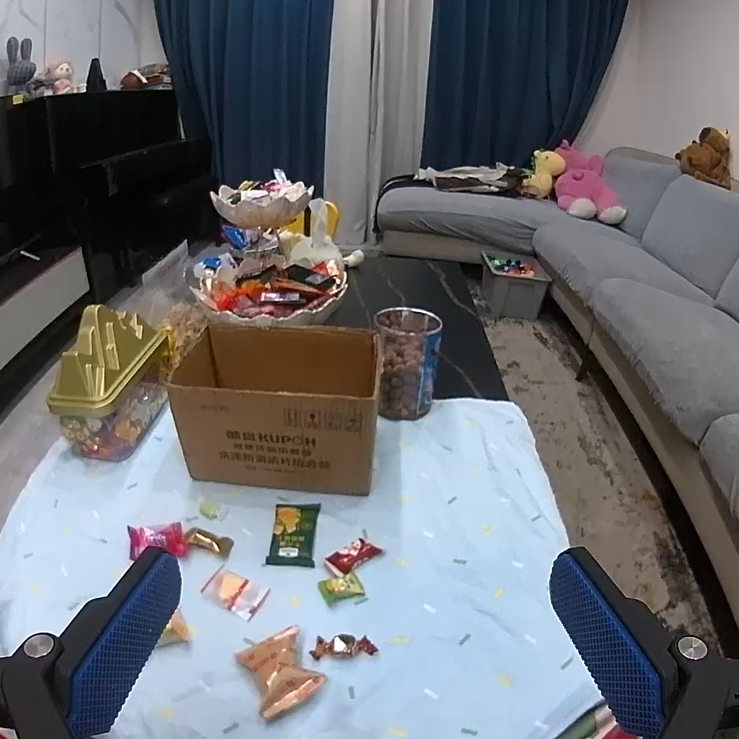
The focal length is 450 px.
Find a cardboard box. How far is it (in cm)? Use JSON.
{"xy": [279, 408], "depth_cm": 46.1}
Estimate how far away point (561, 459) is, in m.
1.181
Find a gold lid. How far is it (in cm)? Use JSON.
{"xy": [111, 351], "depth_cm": 54.5}
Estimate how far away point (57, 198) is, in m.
1.450
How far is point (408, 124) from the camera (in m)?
2.330
